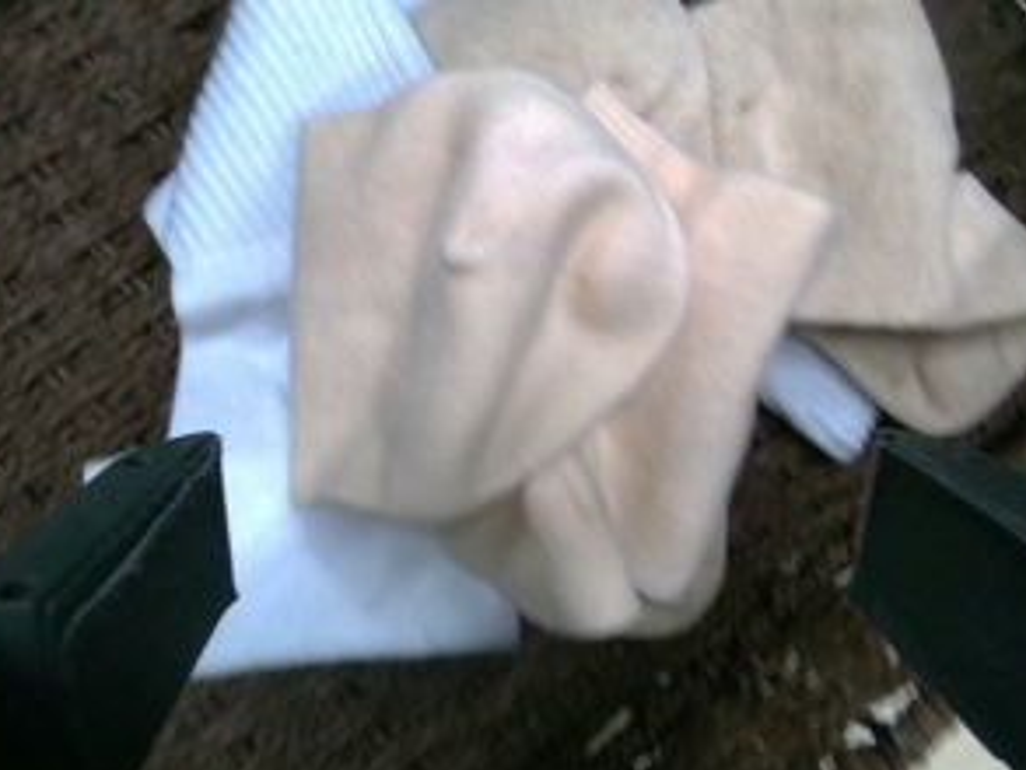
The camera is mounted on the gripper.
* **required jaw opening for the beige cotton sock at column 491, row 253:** 0.073 metres
